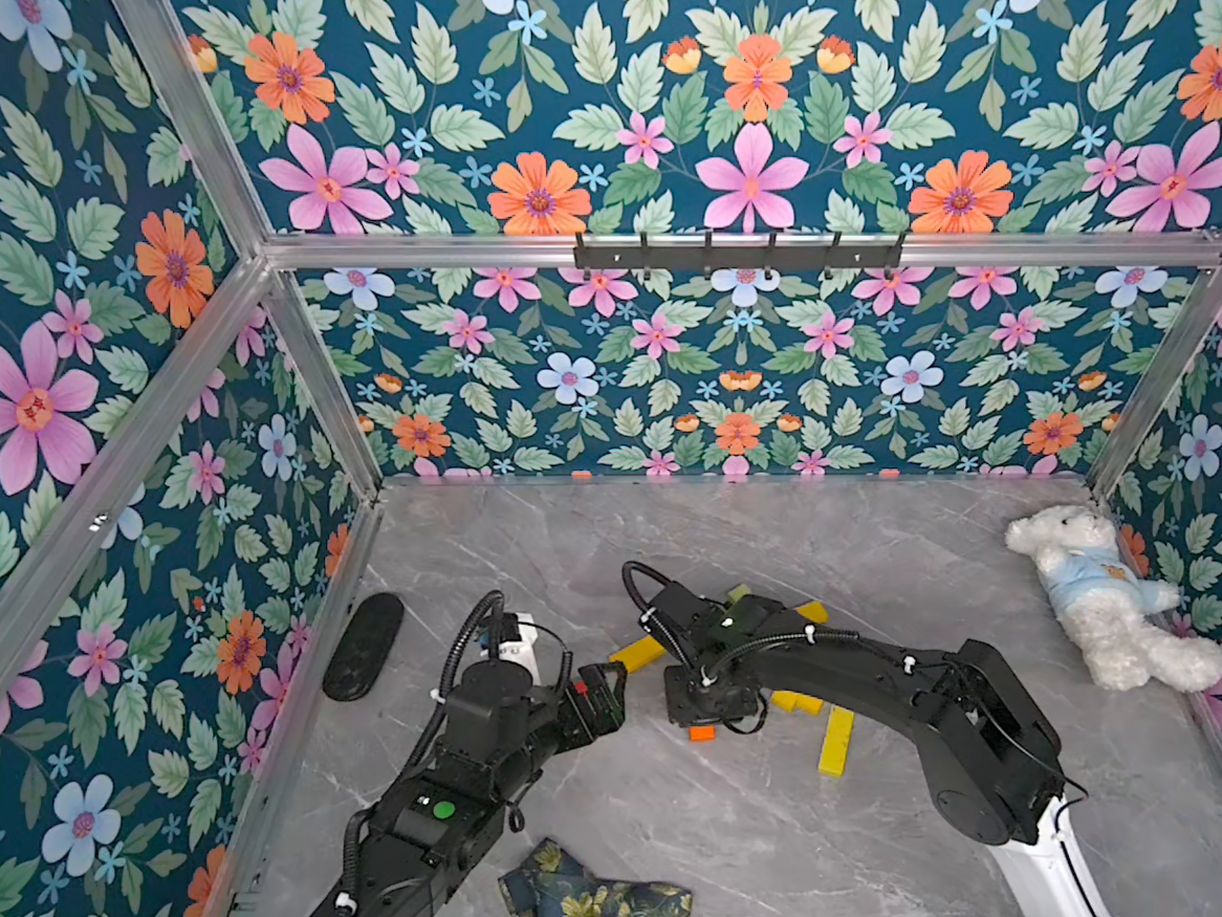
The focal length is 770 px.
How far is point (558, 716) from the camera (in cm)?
71.8
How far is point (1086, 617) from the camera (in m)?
0.961
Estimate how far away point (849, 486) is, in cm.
122.9
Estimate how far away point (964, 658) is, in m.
0.578
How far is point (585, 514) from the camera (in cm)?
118.8
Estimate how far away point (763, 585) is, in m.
1.100
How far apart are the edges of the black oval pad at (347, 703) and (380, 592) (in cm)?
16.7
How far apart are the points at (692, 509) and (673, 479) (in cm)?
8.0
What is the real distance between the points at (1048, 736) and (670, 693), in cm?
40.5
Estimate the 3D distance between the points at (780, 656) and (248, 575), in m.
0.710
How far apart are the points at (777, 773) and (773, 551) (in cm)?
34.7
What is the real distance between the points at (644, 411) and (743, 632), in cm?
56.8
